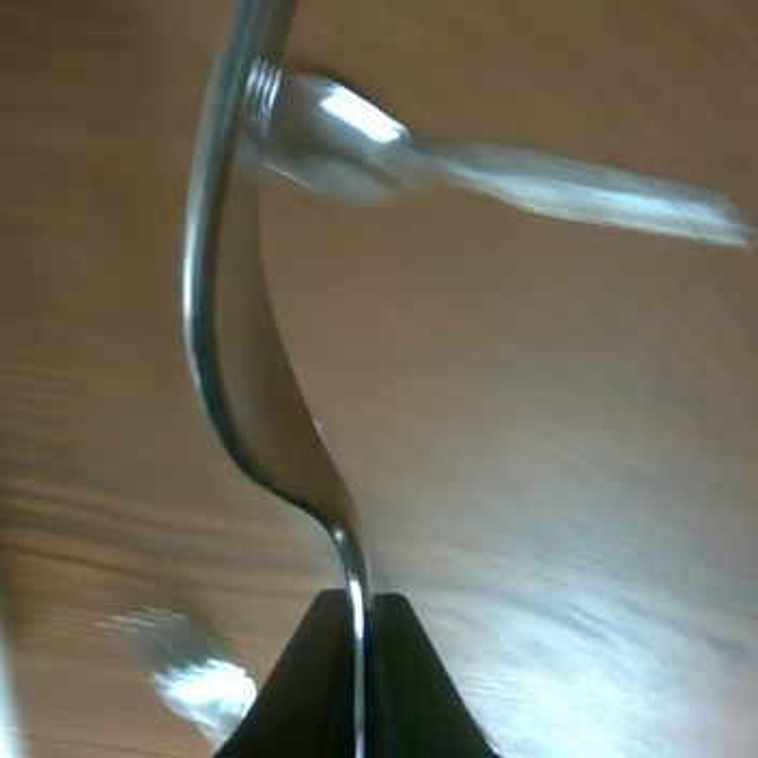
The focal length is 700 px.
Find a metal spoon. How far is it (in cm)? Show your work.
Location: (341, 145)
Edges: (273, 120), (663, 234)
Size in pixels = √((663 − 273)² + (234 − 120)²) = 406 px
Actual size ≈ 11.8 cm
Depth = focal length × actual size ÷ size in pixels = 700 × 11.8 ÷ 406 = 20.3 cm
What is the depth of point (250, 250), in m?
0.211
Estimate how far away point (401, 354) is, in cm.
21.4
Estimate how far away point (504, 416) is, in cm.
21.7
